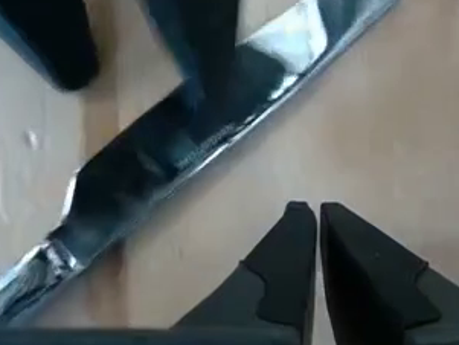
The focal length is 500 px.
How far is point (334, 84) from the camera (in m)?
0.131
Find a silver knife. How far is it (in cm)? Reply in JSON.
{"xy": [188, 130], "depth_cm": 12.2}
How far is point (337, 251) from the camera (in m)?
0.085
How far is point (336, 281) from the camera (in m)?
0.088
